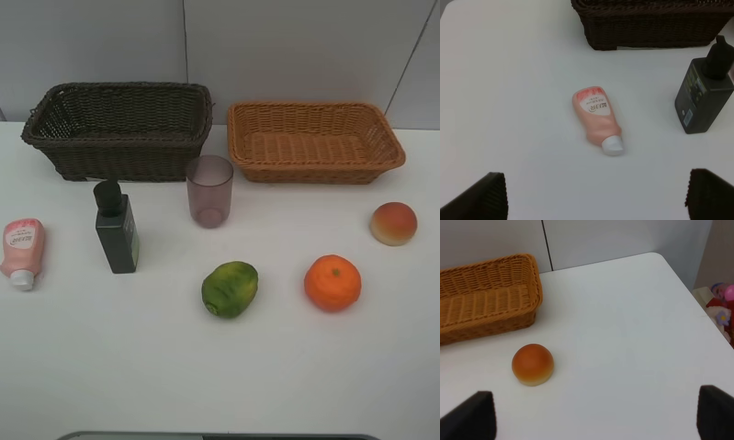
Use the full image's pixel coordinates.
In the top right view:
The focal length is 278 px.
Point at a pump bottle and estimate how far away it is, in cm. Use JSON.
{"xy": [704, 98], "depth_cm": 35.3}
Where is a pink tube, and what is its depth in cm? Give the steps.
Position in the image: (598, 121)
Edge pixels: (584, 129), (614, 116)
Size in the image = √((614 - 584)² + (129 - 116)²) = 33 px
True size ≈ 4.8 cm
Depth = focal length × true size / size in the image = 278 × 4.8 / 33 = 40.4 cm
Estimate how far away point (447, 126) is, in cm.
42.0
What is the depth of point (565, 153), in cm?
39.8
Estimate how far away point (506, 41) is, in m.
0.535
